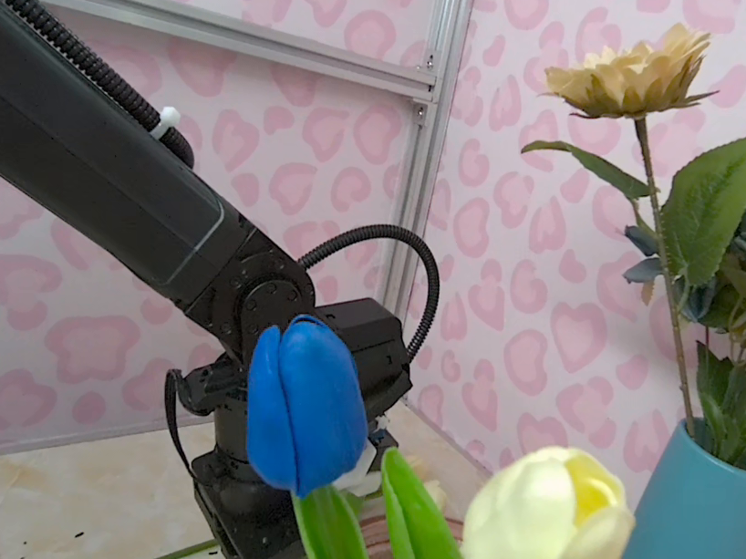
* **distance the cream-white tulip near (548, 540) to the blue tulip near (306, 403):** 0.071m
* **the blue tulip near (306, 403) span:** 0.044m
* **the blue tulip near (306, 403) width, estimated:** 0.030m
